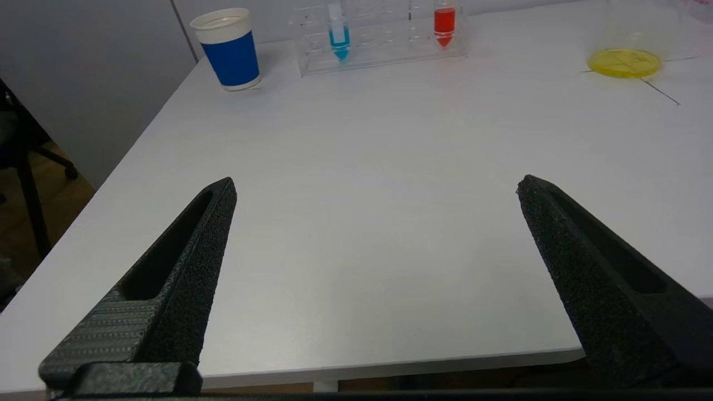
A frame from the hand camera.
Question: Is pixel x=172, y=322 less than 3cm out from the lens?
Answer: nope

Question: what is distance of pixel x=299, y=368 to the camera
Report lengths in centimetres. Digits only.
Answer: 21.2

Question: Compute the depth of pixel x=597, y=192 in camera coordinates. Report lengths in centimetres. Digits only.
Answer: 27.9

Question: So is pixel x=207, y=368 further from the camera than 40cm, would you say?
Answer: nope

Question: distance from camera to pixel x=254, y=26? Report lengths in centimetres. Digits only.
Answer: 64.5

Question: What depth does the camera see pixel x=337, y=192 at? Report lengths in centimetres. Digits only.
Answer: 32.2

